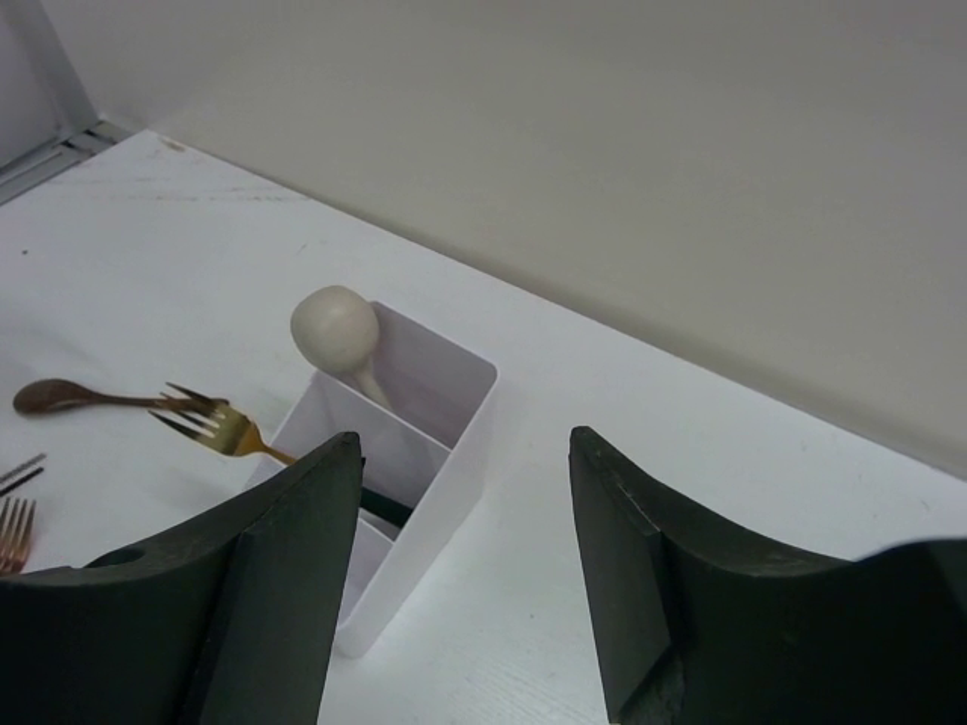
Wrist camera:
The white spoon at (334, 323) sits 313mm from the camera.
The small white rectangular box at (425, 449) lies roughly 180mm from the fingertips.
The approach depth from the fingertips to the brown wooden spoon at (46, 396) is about 187mm.
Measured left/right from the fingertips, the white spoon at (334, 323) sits 74mm to the left.
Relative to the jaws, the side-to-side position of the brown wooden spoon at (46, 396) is 323mm to the left.
